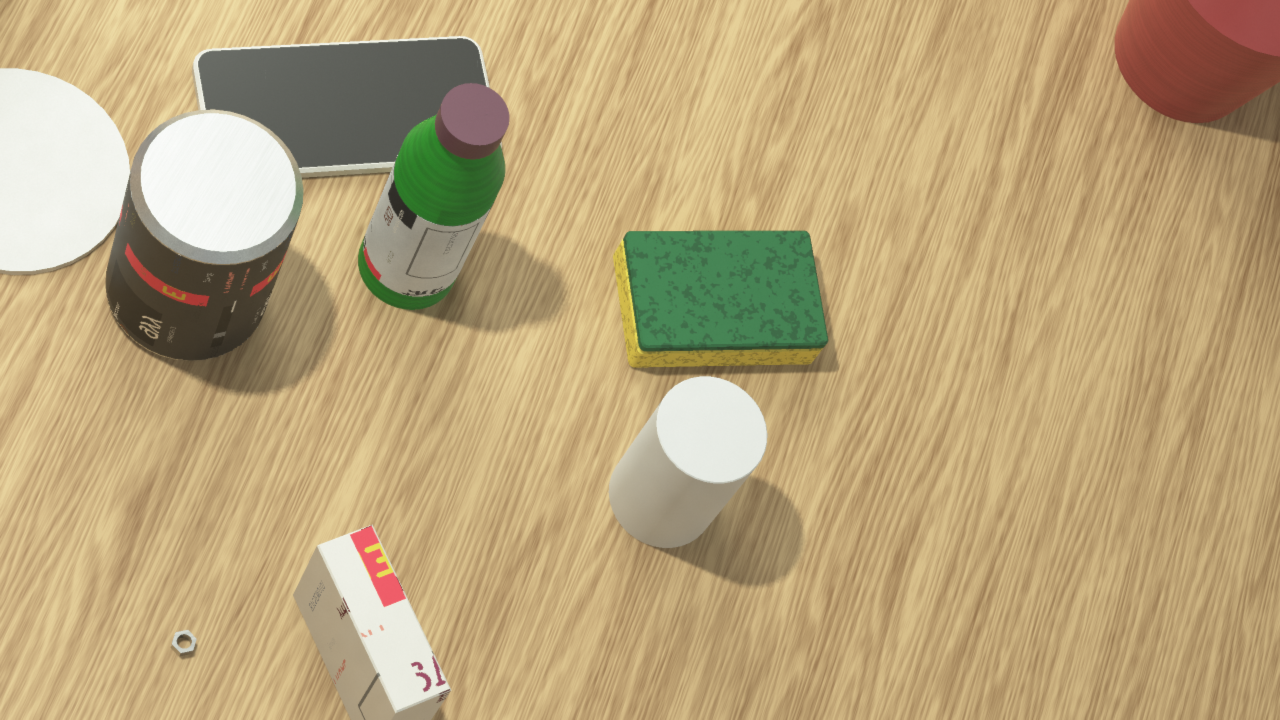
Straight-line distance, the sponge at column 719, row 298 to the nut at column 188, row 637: 0.3 m.
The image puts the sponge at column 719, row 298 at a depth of 1.4 m.
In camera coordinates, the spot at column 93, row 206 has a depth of 1.3 m.
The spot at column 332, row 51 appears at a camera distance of 1.4 m.
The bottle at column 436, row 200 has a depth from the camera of 1.3 m.
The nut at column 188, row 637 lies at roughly 1.3 m from the camera.
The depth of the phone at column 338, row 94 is 1.4 m.
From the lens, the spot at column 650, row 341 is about 1.3 m away.
